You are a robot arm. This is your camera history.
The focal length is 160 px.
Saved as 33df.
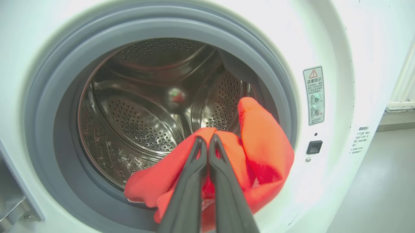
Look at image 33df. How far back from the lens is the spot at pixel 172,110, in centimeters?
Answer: The range from the camera to the spot at pixel 172,110 is 53.3 cm.
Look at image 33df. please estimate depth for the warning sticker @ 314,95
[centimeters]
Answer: The distance from the camera to the warning sticker @ 314,95 is 19.7 cm.
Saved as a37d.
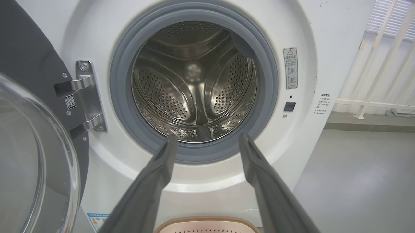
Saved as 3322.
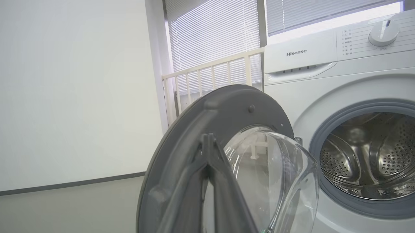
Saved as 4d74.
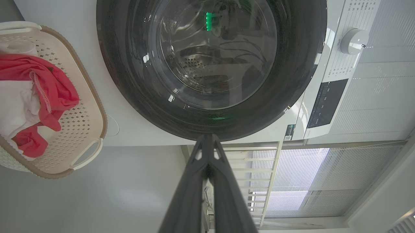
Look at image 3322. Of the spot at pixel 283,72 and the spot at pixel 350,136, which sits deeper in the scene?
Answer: Of the spot at pixel 283,72 and the spot at pixel 350,136, the camera is farther from the spot at pixel 350,136.
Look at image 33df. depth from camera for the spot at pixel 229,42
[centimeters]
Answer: The spot at pixel 229,42 appears at a camera distance of 15.0 cm.
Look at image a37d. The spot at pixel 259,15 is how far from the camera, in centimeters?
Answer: Relative to the camera, the spot at pixel 259,15 sits at a depth of 25.5 cm.
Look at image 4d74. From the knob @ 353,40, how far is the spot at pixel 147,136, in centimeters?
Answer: Taking depth into account, the knob @ 353,40 and the spot at pixel 147,136 are 61.0 cm apart.
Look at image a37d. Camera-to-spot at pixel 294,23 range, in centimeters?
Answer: From where the picture was taken, the spot at pixel 294,23 is about 26.2 cm away.
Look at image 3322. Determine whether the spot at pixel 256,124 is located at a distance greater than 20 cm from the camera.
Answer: yes
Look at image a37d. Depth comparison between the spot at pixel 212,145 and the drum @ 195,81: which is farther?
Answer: Of the spot at pixel 212,145 and the drum @ 195,81, the one farther from the camera is the drum @ 195,81.
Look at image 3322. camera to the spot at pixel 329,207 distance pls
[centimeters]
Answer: Relative to the camera, the spot at pixel 329,207 sits at a depth of 47.6 cm.
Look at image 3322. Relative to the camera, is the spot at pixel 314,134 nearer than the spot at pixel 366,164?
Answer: yes
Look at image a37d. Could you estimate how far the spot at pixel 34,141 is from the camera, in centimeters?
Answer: As far as I can tell, the spot at pixel 34,141 is 17.6 cm from the camera.
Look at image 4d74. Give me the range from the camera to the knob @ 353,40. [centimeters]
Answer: As far as I can tell, the knob @ 353,40 is 34.1 cm from the camera.
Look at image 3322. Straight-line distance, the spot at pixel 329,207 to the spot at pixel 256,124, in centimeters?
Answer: The spot at pixel 329,207 and the spot at pixel 256,124 sit about 43.0 cm from each other.
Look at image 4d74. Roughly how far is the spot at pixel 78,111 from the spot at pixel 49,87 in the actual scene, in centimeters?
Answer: The Euclidean distance from the spot at pixel 78,111 to the spot at pixel 49,87 measures 18.6 cm.
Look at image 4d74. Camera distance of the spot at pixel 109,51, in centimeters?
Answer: The z-distance from the camera to the spot at pixel 109,51 is 34.7 cm.
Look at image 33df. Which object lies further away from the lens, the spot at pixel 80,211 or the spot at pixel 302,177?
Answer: Of the spot at pixel 80,211 and the spot at pixel 302,177, the more remote from the camera is the spot at pixel 302,177.
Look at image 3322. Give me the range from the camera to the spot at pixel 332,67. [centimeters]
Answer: The camera depth at the spot at pixel 332,67 is 41.1 cm.
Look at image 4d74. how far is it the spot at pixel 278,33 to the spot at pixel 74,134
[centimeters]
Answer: Measured point to point, the spot at pixel 278,33 and the spot at pixel 74,134 are 57.5 cm apart.
